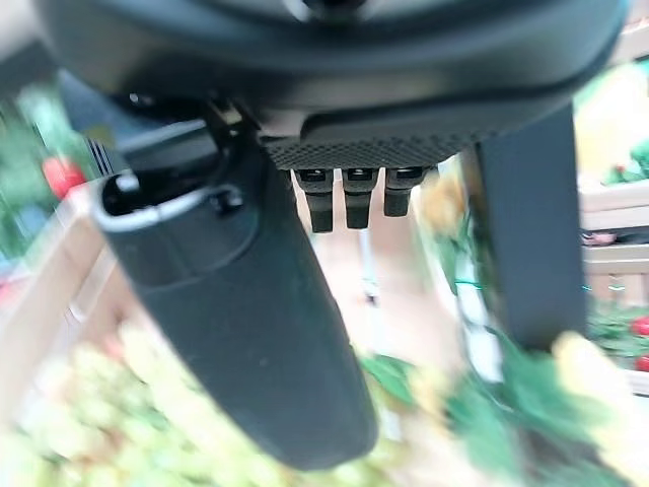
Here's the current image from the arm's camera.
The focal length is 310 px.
Query: Range to the surface at (273,438)?
1. 91 mm 2. 62 mm
Result: 1
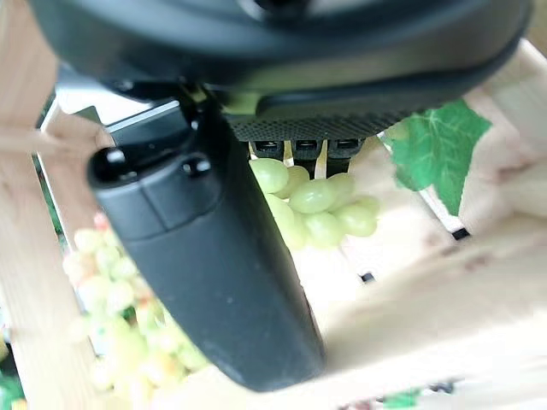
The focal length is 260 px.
Query: Range to the surface at (315,184)?
1. 136 mm 2. 255 mm 3. 73 mm 4. 476 mm
Result: 1
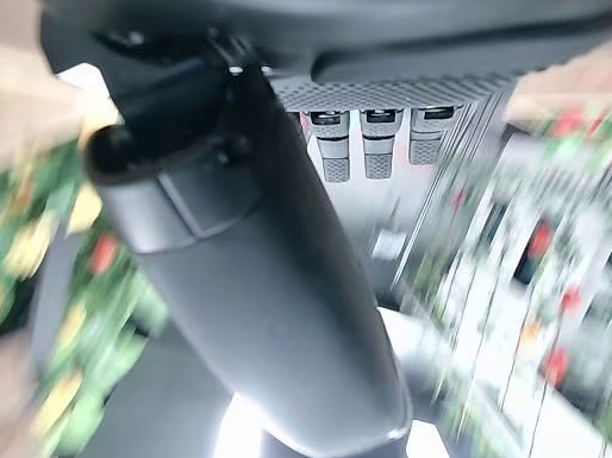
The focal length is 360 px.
Query: Range to the surface at (200,344)?
1. 151 mm 2. 36 mm 3. 74 mm
Result: 3
